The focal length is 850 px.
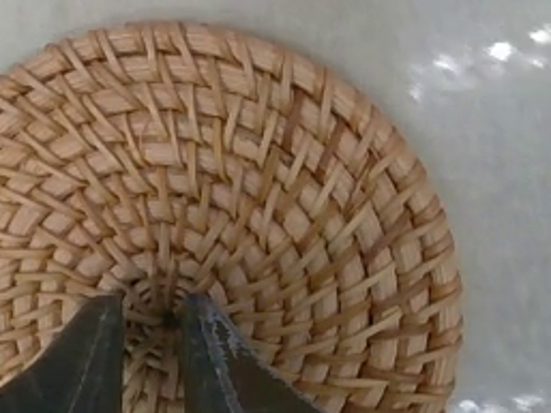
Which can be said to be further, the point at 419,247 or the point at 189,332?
the point at 419,247

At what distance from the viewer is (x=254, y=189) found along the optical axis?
14.9 centimetres

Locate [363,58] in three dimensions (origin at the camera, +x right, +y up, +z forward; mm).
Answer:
(15, 26, 152)

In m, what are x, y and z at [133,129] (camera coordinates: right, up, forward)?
(-0.025, 0.014, 0.149)

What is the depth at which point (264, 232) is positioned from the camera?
0.489 feet

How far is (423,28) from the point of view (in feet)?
0.49

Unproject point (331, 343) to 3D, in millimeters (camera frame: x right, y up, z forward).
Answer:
(9, -24, 152)

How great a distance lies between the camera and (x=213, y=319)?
128 mm

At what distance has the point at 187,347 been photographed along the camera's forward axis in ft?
0.40

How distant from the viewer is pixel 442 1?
0.492 ft

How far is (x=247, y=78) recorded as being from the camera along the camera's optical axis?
0.483 ft

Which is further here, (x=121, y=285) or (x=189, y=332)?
(x=121, y=285)

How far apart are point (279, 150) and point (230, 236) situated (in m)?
0.02

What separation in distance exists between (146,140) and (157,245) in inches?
0.75

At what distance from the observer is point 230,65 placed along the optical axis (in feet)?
0.48

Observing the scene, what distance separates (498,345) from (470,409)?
0.01 metres

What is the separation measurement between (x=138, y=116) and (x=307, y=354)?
5.2 cm

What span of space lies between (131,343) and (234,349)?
47 mm

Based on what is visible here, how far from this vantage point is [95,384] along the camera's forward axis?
0.325ft
